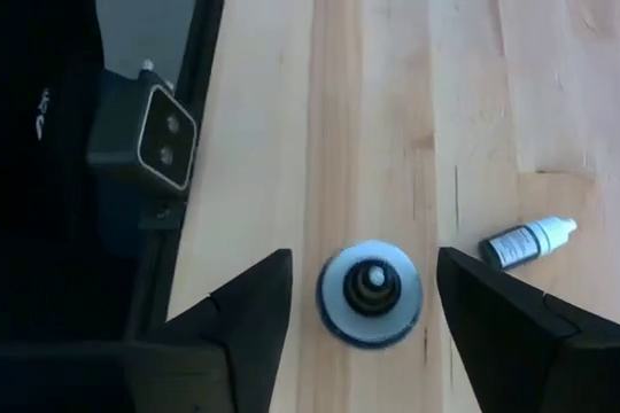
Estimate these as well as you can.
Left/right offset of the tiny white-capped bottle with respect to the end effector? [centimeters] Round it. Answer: Right 8 centimeters.
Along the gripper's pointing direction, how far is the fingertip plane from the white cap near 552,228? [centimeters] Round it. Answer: 7 centimeters.
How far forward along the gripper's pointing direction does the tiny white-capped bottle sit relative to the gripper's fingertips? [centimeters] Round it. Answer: 7 centimeters.
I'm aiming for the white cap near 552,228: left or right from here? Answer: Right.
